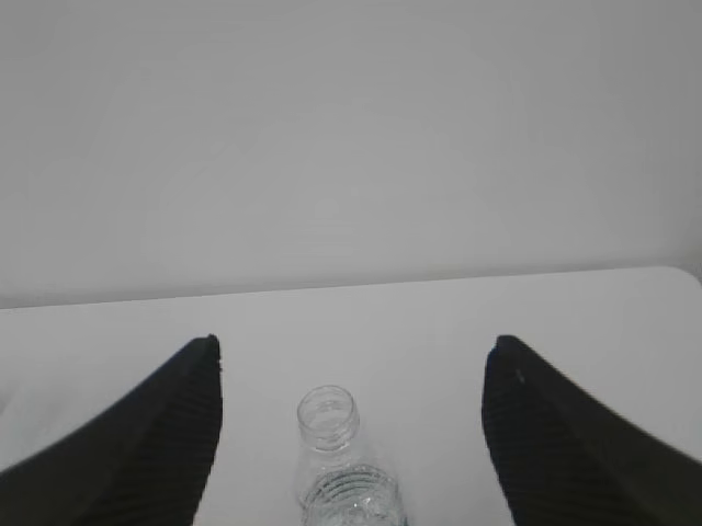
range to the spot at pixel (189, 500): 0.092 meters
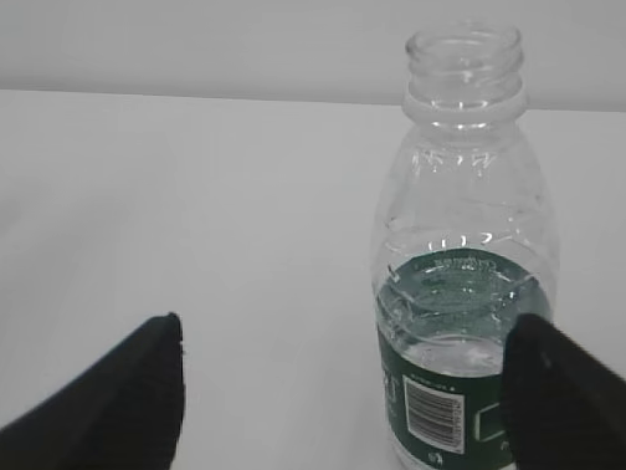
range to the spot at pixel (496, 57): 0.150 meters
